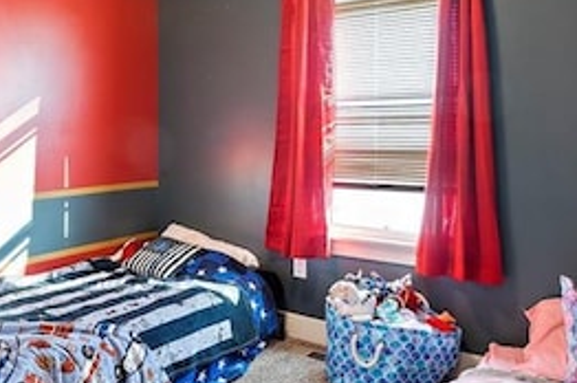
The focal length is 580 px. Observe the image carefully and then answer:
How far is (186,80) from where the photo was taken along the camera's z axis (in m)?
3.79

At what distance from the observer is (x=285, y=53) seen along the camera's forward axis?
3.35 meters

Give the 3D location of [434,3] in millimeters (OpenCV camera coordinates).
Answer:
(694, -938, 2951)

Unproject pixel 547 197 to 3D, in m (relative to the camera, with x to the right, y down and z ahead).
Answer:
(1.10, 0.01, 2.80)

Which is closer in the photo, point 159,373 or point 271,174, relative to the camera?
point 159,373

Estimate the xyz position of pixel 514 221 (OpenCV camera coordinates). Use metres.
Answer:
(0.99, 0.12, 2.87)

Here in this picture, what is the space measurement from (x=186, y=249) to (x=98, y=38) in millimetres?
1426

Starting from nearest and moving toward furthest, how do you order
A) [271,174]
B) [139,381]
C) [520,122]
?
[139,381] < [520,122] < [271,174]

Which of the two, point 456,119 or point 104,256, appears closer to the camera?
point 456,119

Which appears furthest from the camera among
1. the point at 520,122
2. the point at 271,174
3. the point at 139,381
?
the point at 271,174

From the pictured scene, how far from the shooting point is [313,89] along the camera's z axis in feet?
10.6

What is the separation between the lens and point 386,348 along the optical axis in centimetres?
274

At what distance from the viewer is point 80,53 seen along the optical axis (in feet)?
10.9

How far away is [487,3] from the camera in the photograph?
111 inches

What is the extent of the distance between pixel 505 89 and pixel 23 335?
2353 mm

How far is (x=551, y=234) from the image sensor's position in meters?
2.80

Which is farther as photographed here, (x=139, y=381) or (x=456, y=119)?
(x=456, y=119)

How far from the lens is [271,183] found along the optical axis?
11.4 ft

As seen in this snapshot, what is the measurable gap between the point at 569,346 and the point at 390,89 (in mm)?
1413

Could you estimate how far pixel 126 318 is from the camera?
2.58 meters

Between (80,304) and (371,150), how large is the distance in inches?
66.6

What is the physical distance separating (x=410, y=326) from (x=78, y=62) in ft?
7.63

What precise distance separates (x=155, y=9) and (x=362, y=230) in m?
2.04
